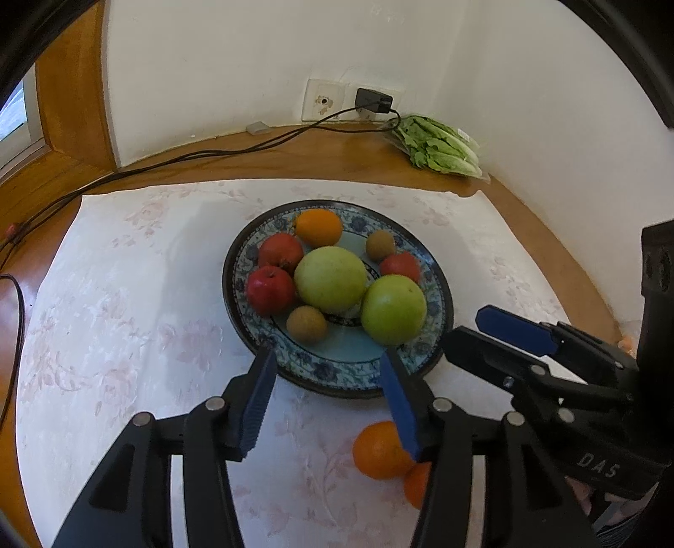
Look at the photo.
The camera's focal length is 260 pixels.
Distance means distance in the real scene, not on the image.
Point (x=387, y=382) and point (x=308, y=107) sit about 47.8 cm from each other.
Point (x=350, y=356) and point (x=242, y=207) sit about 18.0 cm from each other.
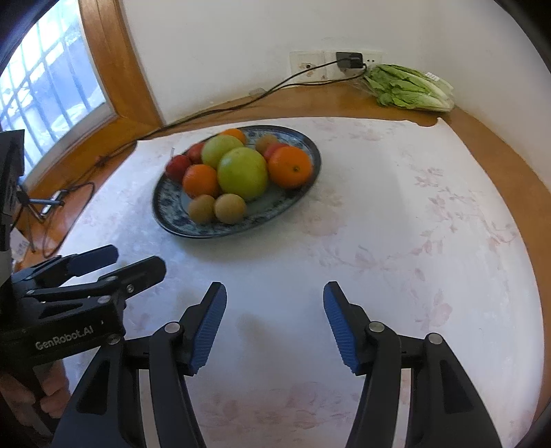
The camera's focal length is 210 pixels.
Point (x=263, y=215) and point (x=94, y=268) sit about 17.1 cm from each other.
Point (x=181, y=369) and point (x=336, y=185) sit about 18.4 cm from each other.
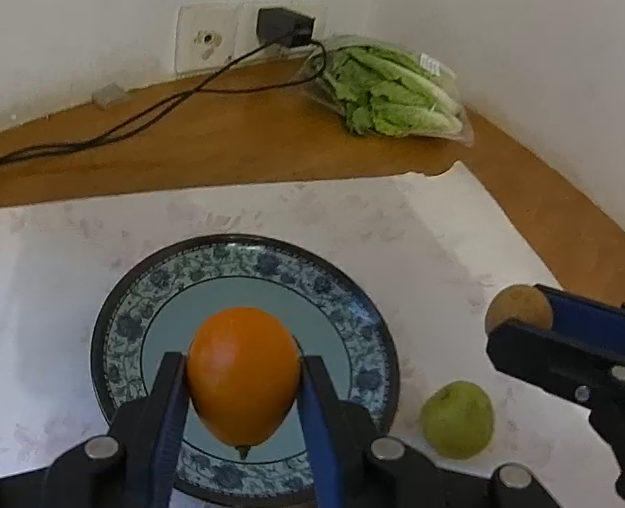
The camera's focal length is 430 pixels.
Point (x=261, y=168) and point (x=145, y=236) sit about 13.9 cm from each other.
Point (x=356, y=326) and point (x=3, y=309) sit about 22.8 cm from each other.
